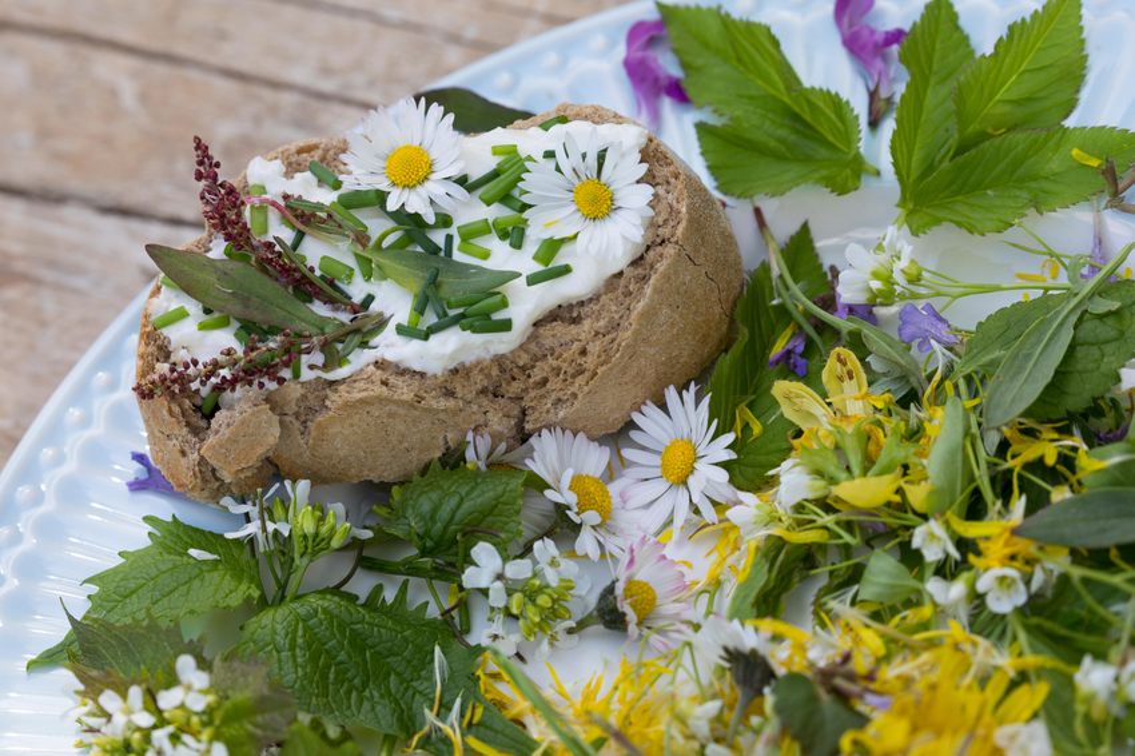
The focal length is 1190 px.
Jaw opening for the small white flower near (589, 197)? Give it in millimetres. Around 22 millimetres.
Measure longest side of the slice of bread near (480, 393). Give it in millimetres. Around 103 millimetres.
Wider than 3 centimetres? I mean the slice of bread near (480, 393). Yes.
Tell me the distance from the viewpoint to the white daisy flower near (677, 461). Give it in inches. Around 8 inches.
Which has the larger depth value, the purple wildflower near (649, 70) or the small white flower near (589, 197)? The purple wildflower.
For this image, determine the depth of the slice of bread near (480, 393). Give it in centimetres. Around 20 centimetres.
